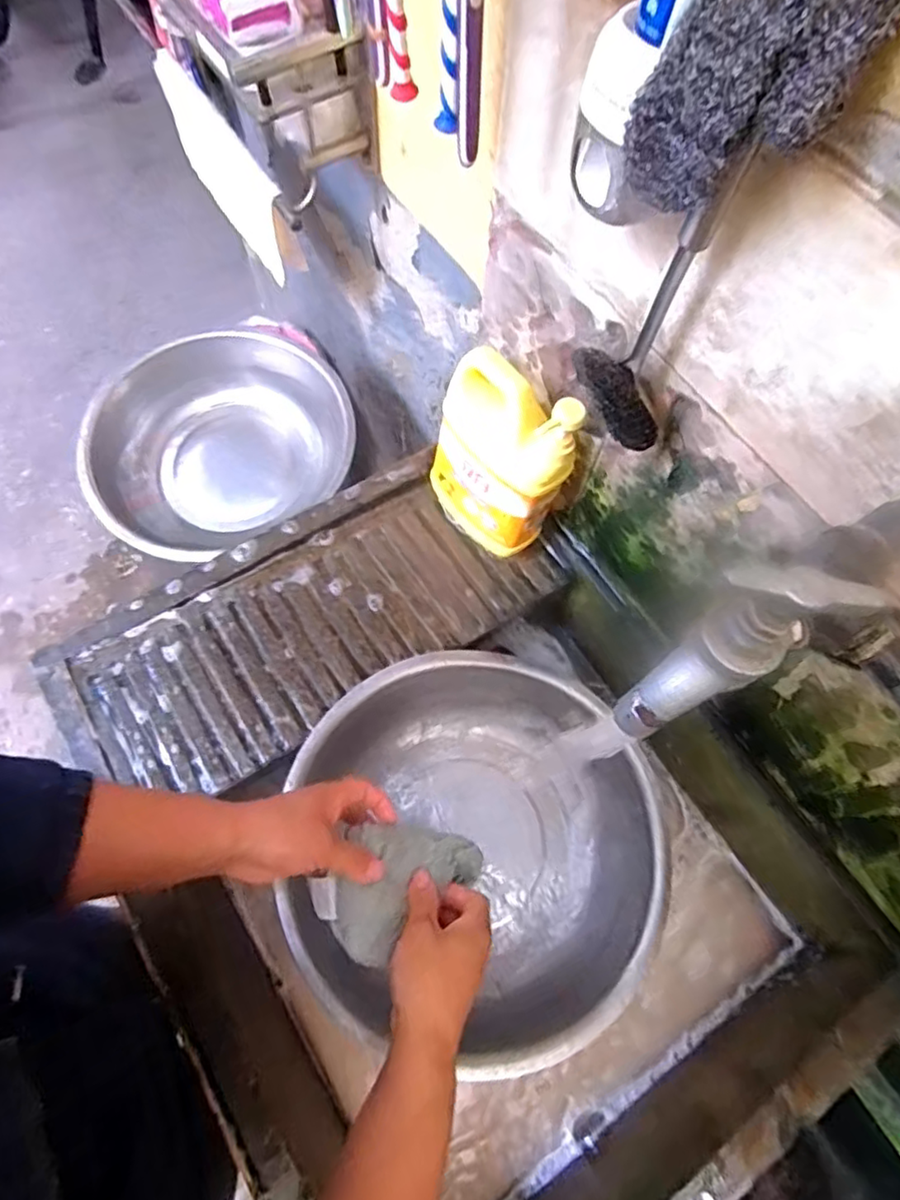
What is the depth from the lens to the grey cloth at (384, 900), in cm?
49.5
